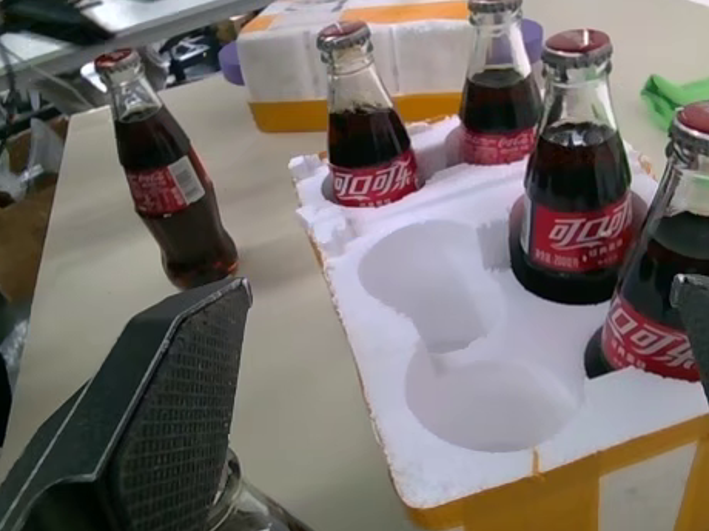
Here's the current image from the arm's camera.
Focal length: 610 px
Query: what is distance of point (432, 428) to the camera
Result: 223 mm.
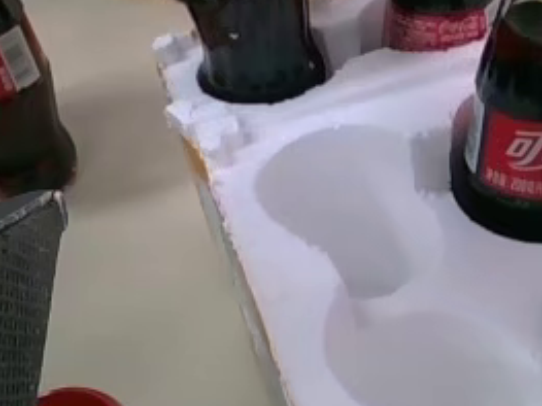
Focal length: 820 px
Query: what is distance of point (190, 260) to the camera
Result: 421 mm.
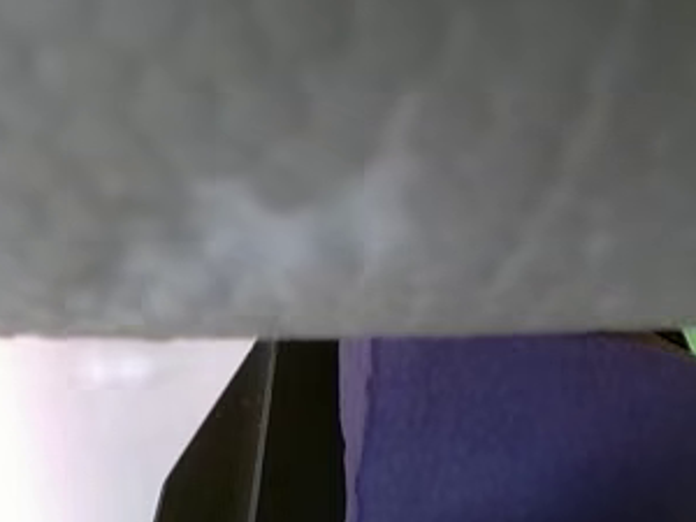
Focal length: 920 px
Query: what is distance of point (636, 444) to the camera
Result: 63 mm.
